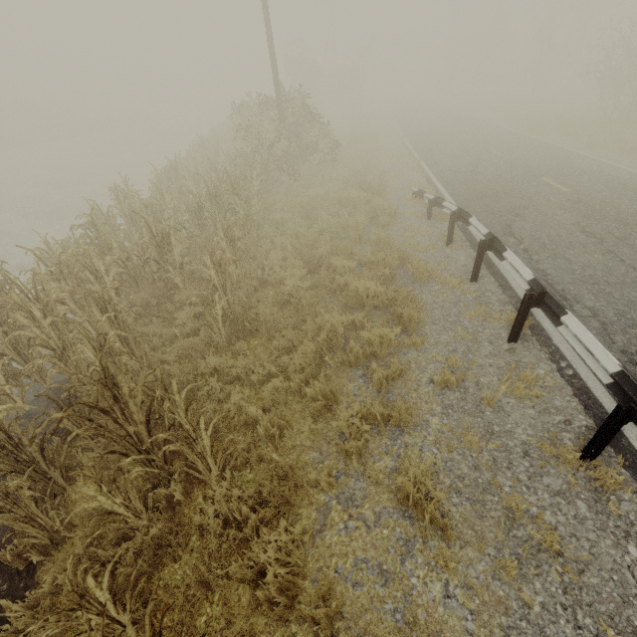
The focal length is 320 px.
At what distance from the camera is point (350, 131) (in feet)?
79.6

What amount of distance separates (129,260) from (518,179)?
13.0 metres

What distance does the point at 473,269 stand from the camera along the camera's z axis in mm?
6672

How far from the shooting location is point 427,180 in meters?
13.3

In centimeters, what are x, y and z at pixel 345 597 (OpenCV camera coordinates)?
(25, 251, 286)

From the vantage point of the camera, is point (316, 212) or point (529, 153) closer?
point (316, 212)

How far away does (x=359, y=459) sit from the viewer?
3877 millimetres

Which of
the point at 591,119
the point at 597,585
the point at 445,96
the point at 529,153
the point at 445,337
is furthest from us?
the point at 445,96

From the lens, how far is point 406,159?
17031mm

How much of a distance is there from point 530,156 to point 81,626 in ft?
63.2

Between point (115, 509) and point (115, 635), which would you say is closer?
point (115, 635)

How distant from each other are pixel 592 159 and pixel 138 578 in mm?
19558

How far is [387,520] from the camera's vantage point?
332cm

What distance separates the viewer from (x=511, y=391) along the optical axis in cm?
440

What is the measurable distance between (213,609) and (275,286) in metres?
5.89

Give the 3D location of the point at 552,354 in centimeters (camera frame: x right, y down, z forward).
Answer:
(360, 56, 489)

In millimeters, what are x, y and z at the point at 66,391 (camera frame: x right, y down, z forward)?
(-3754, 1088, 4738)

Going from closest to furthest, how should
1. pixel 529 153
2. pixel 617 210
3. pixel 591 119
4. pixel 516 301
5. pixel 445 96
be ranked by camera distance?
pixel 516 301, pixel 617 210, pixel 529 153, pixel 591 119, pixel 445 96

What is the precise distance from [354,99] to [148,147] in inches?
1021

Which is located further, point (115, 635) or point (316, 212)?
point (316, 212)

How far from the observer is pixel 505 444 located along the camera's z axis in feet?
12.7

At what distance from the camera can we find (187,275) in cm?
725
